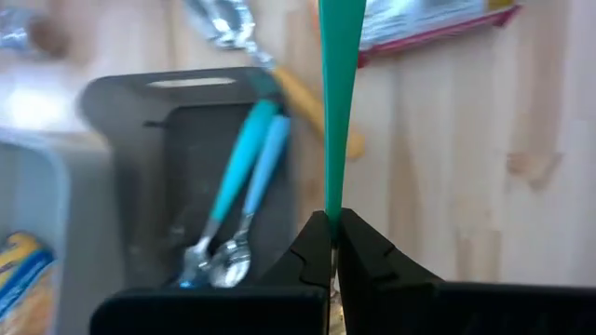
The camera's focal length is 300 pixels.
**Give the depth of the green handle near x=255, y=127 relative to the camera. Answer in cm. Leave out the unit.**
24.4

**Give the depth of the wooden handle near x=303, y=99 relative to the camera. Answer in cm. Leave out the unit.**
24.8

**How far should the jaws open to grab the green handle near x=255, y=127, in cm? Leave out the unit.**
1.8

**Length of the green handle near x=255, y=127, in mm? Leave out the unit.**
109

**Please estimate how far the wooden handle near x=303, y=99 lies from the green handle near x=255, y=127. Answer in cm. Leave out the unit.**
4.5

